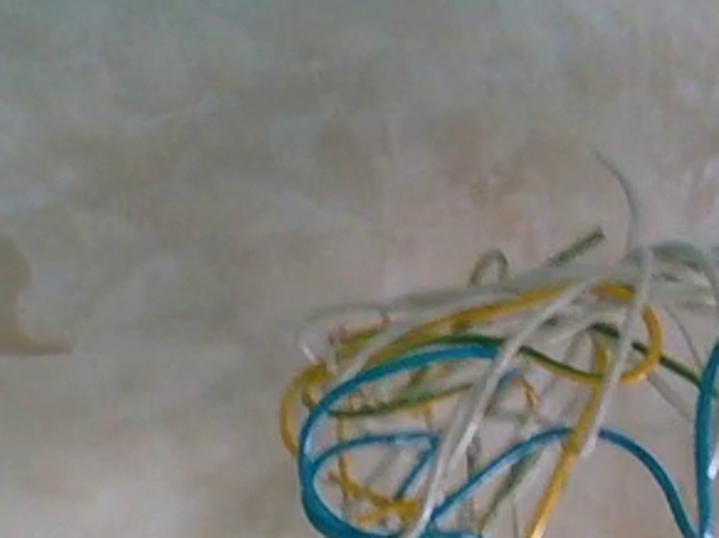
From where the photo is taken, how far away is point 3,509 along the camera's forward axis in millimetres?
171

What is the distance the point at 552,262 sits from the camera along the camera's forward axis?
28.9cm

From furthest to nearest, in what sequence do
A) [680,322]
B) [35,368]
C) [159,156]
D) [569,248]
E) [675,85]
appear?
[675,85] > [680,322] > [569,248] > [159,156] > [35,368]

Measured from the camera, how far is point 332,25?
251mm

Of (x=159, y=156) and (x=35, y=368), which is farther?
(x=159, y=156)

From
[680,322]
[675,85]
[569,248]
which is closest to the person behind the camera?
[569,248]

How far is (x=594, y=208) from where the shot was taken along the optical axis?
311mm

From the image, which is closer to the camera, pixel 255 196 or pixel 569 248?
pixel 255 196

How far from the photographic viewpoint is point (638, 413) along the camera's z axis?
0.303 meters

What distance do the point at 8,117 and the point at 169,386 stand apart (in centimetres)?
6.1

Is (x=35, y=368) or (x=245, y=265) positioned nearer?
(x=35, y=368)

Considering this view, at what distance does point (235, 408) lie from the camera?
0.207 m

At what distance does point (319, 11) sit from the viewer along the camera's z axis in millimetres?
250

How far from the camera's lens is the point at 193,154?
8.47 inches

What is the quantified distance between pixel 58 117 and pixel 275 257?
2.25 inches

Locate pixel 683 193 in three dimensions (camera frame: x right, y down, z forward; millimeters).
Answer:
(115, -26, 349)

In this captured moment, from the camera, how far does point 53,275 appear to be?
187mm

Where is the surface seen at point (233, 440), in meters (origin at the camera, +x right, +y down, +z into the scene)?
(-0.027, 0.037, 0.205)

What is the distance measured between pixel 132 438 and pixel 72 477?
15mm

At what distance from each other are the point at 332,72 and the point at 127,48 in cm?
5.7

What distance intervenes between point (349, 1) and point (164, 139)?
7.4cm

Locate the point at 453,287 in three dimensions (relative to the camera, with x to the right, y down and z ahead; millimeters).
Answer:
(25, 5, 260)

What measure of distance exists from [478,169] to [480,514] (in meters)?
0.096
